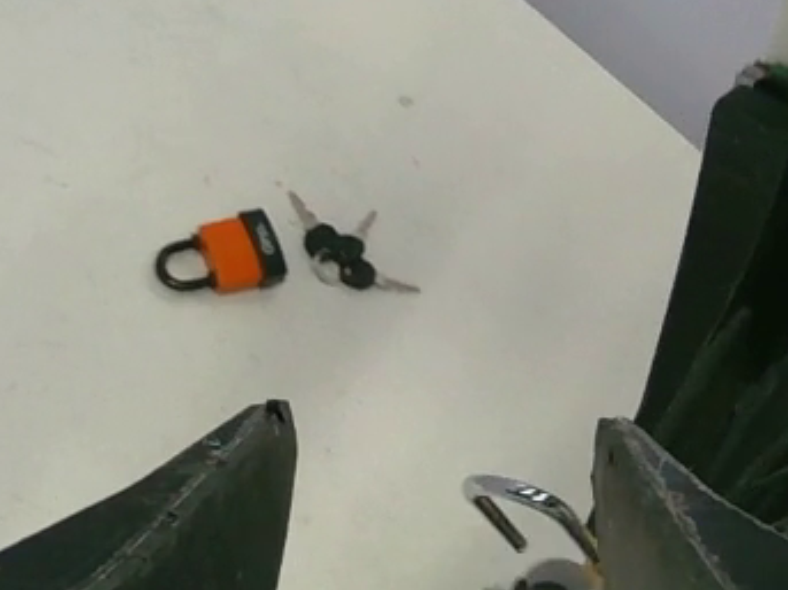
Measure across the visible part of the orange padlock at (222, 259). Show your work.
Actual span ≈ 7.2 cm
Edge pixels: (160, 280), (278, 241)
Apparent span = √((278 - 160)² + (280 - 241)²) = 124 px
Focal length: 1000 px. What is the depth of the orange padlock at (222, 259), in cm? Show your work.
Depth = focal length · actual span / apparent span = 1000 · 7.2 / 124 = 58.1 cm
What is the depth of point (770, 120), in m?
0.226
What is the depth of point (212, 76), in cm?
65.9
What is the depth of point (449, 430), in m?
0.621
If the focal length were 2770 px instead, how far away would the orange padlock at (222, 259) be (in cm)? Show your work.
Depth = focal length · actual span / apparent span = 2770 · 7.2 / 124 = 160.8 cm
